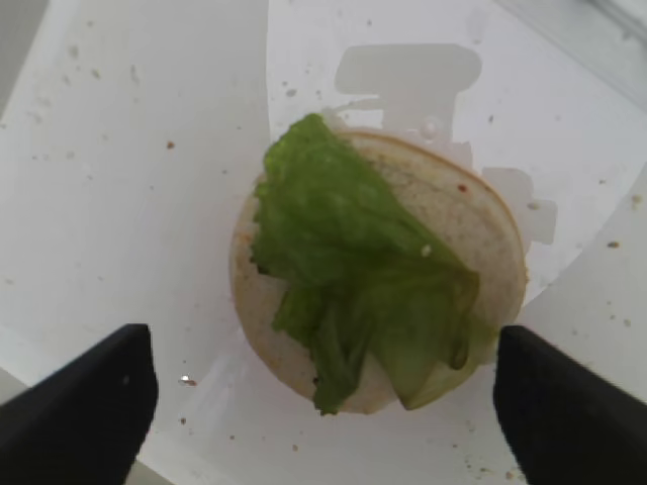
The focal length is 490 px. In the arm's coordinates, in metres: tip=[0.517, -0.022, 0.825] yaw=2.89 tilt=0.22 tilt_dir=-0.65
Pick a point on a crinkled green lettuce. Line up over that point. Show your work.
Crinkled green lettuce: pixel (353, 273)
Spot straight below the gripper: (340, 322)
Error right in the picture ≈ 0.003 m
Error up in the picture ≈ 0.015 m
Picture right, in the arm's axes = (cos(yaw), sin(yaw)) = (cos(2.89), sin(2.89)) = (-0.969, 0.249)
Picture up, in the arm's axes = (-sin(yaw), cos(yaw)) = (-0.249, -0.969)
Move = error right × picture right + error up × picture up = 0.003 × (-0.969, 0.249) + 0.015 × (-0.249, -0.969) = (-0.007, -0.014) m
New position = tip + move = (0.517, -0.022) + (-0.007, -0.014) = (0.510, -0.036) m
Length of the move = √((-0.007)² + (-0.014)²) = 0.016 m
Lined up before the move (within 0.02 m)? 0.016 < 0.02, so yes
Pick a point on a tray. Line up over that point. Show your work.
Tray: pixel (121, 151)
Spot straight below the gripper: (340, 322)
Error right in the picture ≈ -0.078 m
Error up in the picture ≈ 0.042 m
Picture right, in the arm's axes = (cos(yaw), sin(yaw)) = (cos(2.89), sin(2.89)) = (-0.969, 0.249)
Picture up, in the arm's axes = (-sin(yaw), cos(yaw)) = (-0.249, -0.969)
Move = error right × picture right + error up × picture up = -0.078 × (-0.969, 0.249) + 0.042 × (-0.249, -0.969) = (0.065, -0.060) m
New position = tip + move = (0.517, -0.022) + (0.065, -0.060) = (0.582, -0.082) m
Length of the move = √(0.065² + (-0.060)²) = 0.088 m
Lined up before the move (within 0.02 m)? 0.088 ≥ 0.02, so no
